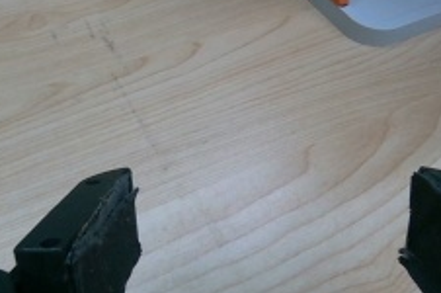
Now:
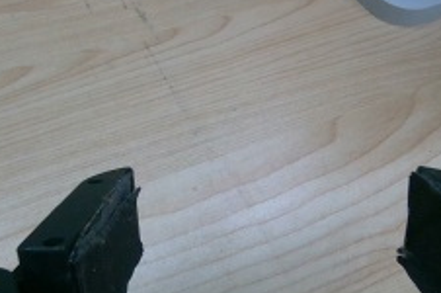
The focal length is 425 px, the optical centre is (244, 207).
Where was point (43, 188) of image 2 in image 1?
[9, 234]
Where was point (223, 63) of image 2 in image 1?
[193, 93]
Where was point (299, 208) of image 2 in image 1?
[272, 244]
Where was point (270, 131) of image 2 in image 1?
[242, 164]
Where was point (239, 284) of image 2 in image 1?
out of view
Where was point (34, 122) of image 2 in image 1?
out of view
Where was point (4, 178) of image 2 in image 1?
out of view
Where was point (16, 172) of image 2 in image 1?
out of view
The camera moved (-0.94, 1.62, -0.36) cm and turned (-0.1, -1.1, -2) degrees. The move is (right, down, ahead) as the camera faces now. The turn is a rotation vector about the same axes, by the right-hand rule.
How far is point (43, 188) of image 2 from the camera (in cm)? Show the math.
Same point in image 1: (9, 234)
Lens distortion: small
Corrected for the turn = (9, 234) rotated by (0.1, 1.1, 2) degrees = (19, 225)
Parallax in y = 225 − 188 = 37 px
Pixels from centre = 225 − 207 = 18 px
Depth = (focal length × move down − pixels from centre × move ahead) / parallax = (425 × 1.62 − 18 × (-0.36)) / 37 = (688.5 − (-6.48)) / 37 = 694.98 / 37 = 18.8 cm
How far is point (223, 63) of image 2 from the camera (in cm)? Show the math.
Same point in image 1: (193, 93)
Lens distortion: small
Corrected for the turn = (193, 93) rotated by (0.1, 1.1, 2) degrees = (205, 91)
Parallax in y = 91 − 63 = 28 px
Pixels from centre = 91 − 207 = -116 px
Depth = (focal length × move down − pixels from centre × move ahead) / parallax = (425 × 1.62 − (-116) × (-0.36)) / 28 = (688.5 − 41.76) / 28 = 646.74 / 28 = 23.1 cm
